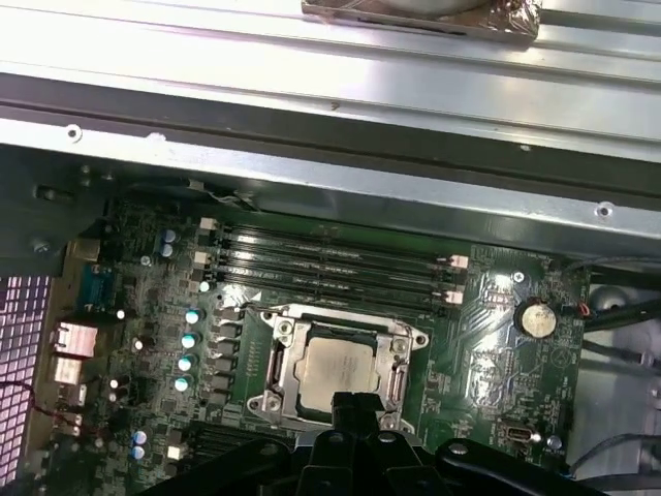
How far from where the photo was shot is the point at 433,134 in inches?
4.10

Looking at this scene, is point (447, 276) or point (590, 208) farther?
point (447, 276)

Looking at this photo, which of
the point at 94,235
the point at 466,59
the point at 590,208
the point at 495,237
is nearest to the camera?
the point at 590,208

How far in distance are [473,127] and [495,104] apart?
0.021 m

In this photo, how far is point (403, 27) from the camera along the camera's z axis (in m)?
0.284

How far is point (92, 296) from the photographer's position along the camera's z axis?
0.255 m

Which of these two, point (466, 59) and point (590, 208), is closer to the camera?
point (590, 208)

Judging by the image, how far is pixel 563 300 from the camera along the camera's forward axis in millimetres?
250

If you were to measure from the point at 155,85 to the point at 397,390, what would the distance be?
26.1 centimetres

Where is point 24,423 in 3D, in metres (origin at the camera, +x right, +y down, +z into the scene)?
(-0.169, 0.094, 0.224)

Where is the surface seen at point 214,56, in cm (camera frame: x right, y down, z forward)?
(-8.0, -13.9, 28.6)

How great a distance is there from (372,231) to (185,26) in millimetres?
195

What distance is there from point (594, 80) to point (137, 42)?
31.4cm

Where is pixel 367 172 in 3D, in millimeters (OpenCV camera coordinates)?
(10, -21, 106)

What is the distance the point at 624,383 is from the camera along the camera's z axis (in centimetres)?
26.0

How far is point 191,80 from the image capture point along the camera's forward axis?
11.24 inches

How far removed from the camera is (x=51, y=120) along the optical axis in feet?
0.363

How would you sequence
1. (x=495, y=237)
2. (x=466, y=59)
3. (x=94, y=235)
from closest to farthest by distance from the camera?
1. (x=495, y=237)
2. (x=94, y=235)
3. (x=466, y=59)

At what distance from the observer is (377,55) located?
0.284 m

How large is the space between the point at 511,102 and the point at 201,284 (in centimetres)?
23.9

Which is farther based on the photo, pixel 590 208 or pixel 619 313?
pixel 619 313

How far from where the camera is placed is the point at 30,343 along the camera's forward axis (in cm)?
22.1

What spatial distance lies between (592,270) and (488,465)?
0.694ft
